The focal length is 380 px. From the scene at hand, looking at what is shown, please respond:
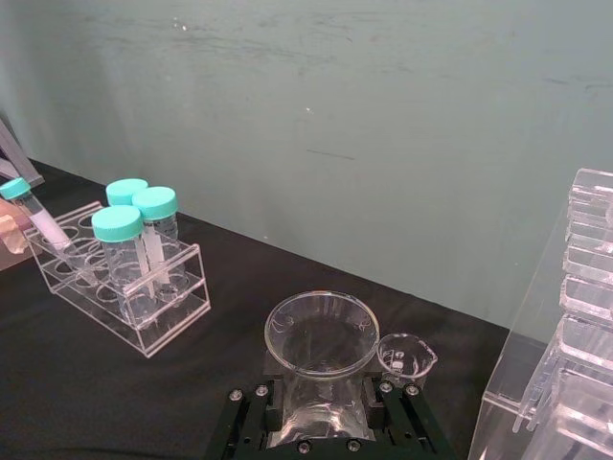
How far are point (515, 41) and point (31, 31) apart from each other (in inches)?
51.48

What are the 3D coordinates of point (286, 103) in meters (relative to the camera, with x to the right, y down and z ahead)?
(-0.037, -0.265, 0.780)

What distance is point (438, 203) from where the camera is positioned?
27.75 inches

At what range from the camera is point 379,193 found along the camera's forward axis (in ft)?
2.505

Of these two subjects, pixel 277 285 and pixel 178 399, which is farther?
pixel 277 285

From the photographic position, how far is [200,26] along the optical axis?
80.3 centimetres

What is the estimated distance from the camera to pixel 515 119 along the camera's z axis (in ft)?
1.851

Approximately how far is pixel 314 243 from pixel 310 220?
6.6 centimetres

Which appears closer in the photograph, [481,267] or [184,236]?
[184,236]

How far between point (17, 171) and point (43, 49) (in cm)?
79.3

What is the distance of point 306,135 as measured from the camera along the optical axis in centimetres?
79.2

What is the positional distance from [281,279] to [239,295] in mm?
48

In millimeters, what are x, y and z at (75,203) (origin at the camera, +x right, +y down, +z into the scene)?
(-337, -40, 550)

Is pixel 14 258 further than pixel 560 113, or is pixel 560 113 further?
pixel 560 113

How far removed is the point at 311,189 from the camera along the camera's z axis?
854 millimetres

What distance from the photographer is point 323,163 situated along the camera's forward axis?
0.804 m

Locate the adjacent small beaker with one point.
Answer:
(407,357)

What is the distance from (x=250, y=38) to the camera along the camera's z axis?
754 millimetres
